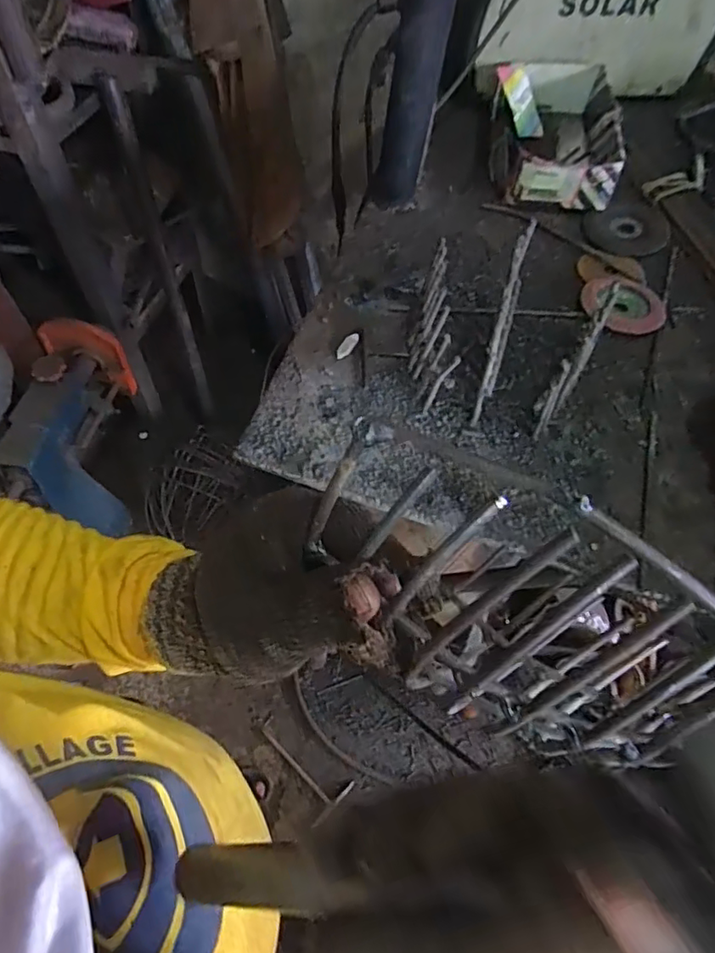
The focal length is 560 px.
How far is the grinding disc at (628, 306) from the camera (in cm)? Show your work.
Endpoints: (580, 292), (666, 321)
True span ~ 10.0 cm
Apparent span = sqrt((666 - 580)**2 + (321 - 292)**2) = 91 px
Distance from the camera = focal length * true span / apparent span = 560 * 10.0 / 91 = 61.5 cm
